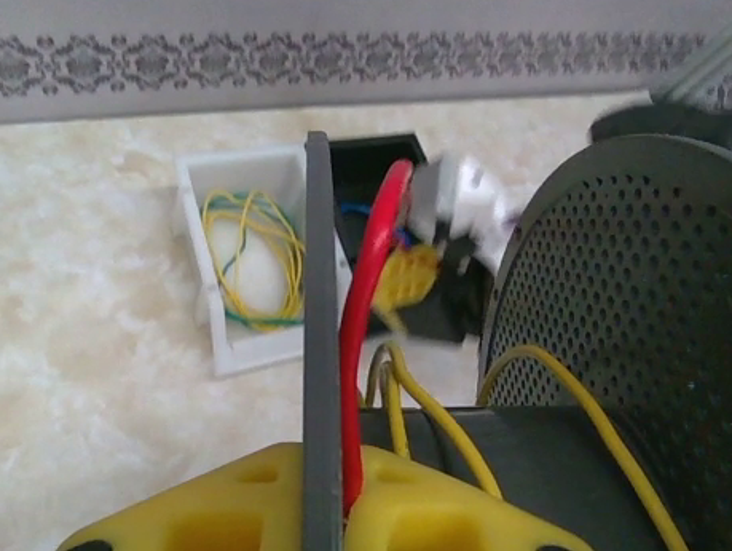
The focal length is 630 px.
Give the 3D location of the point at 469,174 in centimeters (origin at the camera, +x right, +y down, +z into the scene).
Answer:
(5.5, -5.4, 34.2)

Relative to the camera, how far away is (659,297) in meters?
0.115

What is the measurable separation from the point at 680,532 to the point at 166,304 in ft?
1.594

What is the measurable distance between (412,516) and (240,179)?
20.19 inches

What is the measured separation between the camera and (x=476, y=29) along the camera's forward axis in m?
0.678

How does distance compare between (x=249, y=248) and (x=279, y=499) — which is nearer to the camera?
(x=279, y=499)

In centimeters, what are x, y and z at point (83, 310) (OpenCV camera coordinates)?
(-23.7, 3.0, 51.1)

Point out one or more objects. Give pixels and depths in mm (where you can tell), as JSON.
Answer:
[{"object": "spool", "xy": [648, 340], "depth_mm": 120}, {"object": "cables", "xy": [369, 293]}]

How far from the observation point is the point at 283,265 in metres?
0.590

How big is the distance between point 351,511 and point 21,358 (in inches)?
19.21

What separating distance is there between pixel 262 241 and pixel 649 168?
0.502m

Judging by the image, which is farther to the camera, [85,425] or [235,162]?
[235,162]

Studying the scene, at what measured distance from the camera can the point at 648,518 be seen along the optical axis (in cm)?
11.1

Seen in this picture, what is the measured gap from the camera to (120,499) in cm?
46.3

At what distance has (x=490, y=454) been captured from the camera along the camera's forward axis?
0.397 ft

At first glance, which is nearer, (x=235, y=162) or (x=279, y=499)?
(x=279, y=499)

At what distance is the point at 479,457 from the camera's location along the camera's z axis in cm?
11.3

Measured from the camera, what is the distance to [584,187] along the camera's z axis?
0.139 metres
